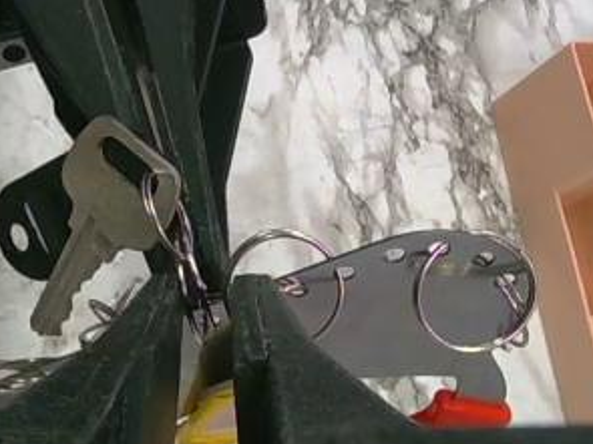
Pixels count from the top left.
The surface at 513,217 lies at roughly 54 centimetres from the camera.
The camera is separated from the surface at 473,59 by 57 centimetres.
Along the camera's viewing axis, the surface at 25,23 is 15 centimetres out.
From where the picture was taken, the surface at 272,137 is about 50 centimetres away.
The distance from the camera to the surface at 483,179 is 54 centimetres.
As for the surface at 445,272 and the surface at 553,99, the farther away is the surface at 553,99.
